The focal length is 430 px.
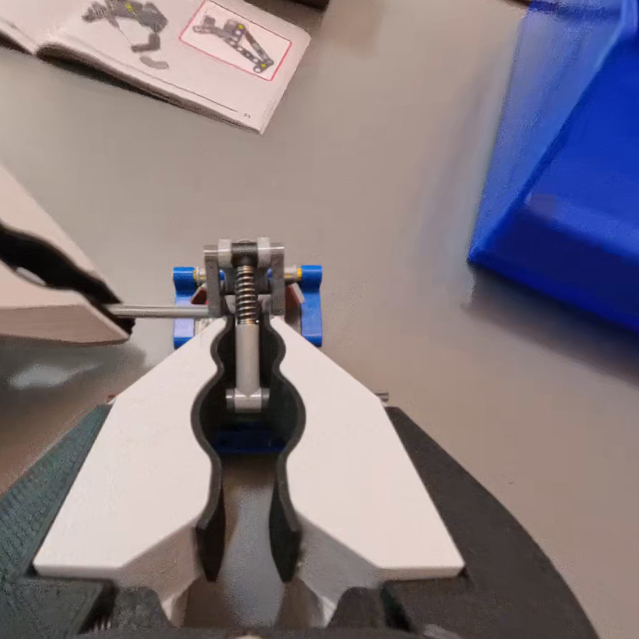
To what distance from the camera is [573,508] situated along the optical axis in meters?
0.18

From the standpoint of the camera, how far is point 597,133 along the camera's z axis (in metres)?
0.31

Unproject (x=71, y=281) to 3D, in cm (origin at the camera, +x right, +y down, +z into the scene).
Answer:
(-8.3, -1.2, 13.4)

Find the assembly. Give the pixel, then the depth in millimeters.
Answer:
(245, 287), 131 millimeters

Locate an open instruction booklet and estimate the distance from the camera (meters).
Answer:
[167, 35], 0.257 meters

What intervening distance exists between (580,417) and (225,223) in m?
0.18

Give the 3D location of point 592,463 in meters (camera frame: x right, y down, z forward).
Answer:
(0.109, 0.061, 0.195)

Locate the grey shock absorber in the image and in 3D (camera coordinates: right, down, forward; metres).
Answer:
(245, 359), at (-0.023, 0.012, 0.126)

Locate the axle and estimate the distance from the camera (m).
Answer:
[162, 310], 0.145 m

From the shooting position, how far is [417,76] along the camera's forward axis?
1.012ft

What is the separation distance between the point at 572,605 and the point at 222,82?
276 millimetres

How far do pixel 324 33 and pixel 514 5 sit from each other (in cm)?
17.7

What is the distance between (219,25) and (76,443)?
28.5 cm

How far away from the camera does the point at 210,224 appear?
0.21m

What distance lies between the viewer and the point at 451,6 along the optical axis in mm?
364

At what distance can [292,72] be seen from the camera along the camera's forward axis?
28.0cm

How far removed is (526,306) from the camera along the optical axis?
0.755ft

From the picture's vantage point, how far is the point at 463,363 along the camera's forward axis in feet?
0.67
